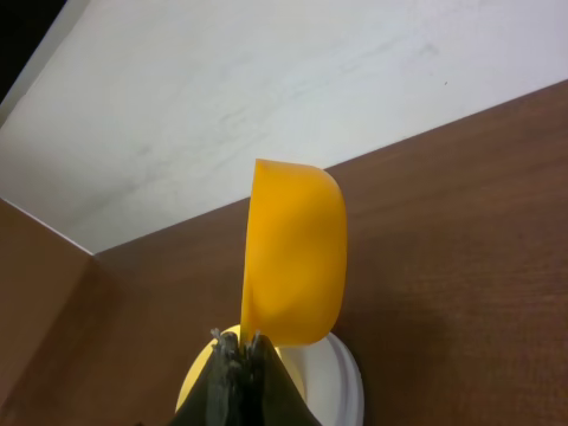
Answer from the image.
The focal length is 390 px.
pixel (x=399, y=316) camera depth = 357 millimetres
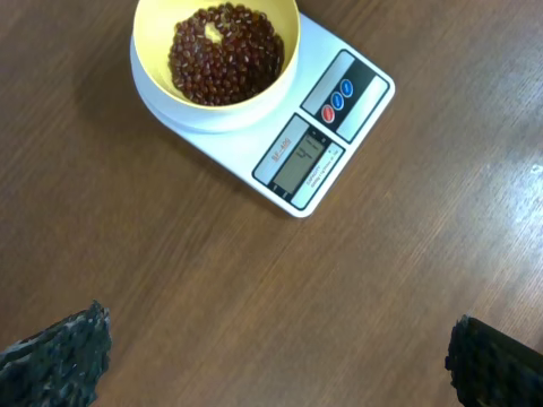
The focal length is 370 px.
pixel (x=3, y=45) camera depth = 359 millimetres
